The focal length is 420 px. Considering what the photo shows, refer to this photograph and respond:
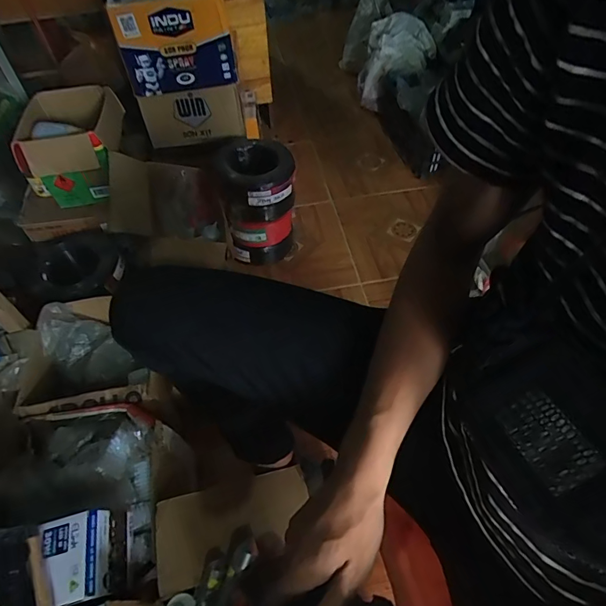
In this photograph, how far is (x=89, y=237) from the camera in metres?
1.135

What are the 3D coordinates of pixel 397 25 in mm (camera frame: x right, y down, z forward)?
(371, -1085, 1640)

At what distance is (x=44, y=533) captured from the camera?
573 mm

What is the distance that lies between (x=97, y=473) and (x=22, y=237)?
0.925 meters

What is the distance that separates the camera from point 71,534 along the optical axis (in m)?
0.566

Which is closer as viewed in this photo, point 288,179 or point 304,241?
point 288,179

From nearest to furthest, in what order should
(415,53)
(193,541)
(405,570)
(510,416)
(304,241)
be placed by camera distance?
(510,416) → (405,570) → (193,541) → (304,241) → (415,53)

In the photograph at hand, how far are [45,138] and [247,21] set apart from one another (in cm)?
80.9

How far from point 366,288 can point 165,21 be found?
86.9cm

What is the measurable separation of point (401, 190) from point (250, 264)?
24.52 inches

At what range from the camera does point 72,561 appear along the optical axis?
0.549 meters

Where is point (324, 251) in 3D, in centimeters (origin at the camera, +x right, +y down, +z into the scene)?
(7.0, -17.0, 137.4)

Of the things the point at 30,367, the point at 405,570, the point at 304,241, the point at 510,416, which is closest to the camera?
the point at 510,416

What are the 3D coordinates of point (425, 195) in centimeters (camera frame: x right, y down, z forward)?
(43.9, -38.5, 149.9)

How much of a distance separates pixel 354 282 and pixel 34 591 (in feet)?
3.271

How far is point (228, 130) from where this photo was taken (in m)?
1.315

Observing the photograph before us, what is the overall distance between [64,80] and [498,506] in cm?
185.3

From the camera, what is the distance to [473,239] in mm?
382

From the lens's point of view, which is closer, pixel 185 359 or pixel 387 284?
pixel 185 359

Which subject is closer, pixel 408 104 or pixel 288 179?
pixel 288 179

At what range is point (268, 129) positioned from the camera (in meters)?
1.737

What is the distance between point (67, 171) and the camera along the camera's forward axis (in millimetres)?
1075

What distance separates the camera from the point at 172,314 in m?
0.497
